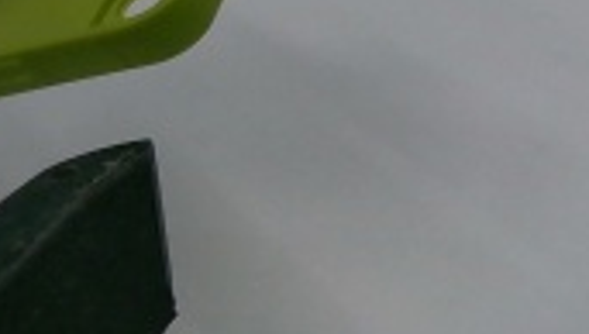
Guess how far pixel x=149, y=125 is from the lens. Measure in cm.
Roughly 37.5 cm
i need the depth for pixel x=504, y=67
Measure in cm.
Roughly 35.6 cm
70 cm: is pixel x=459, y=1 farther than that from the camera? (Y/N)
N
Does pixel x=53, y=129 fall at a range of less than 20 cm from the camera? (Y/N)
N
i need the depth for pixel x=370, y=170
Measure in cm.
Roughly 31.9 cm
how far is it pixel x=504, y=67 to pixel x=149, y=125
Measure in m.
Roughly 0.172 m
